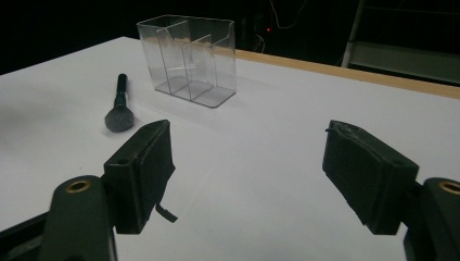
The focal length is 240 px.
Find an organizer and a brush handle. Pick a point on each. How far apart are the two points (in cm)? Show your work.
Organizer: at (187, 42), depth: about 28.5 cm
Brush handle: at (120, 99), depth: about 32.1 cm
Offset across the image: about 11.6 cm
Depth offset = 32.1 - 28.5 = 3.6 cm
Total distance = sqrt(offset across the image^2 + depth offset^2) = sqrt(11.6^2 + 3.6^2) = 12.1 cm
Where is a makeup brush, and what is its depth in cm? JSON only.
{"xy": [120, 116], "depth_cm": 28.5}
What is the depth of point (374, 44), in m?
1.378
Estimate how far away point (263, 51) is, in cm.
187.7
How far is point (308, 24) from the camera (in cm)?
144.0
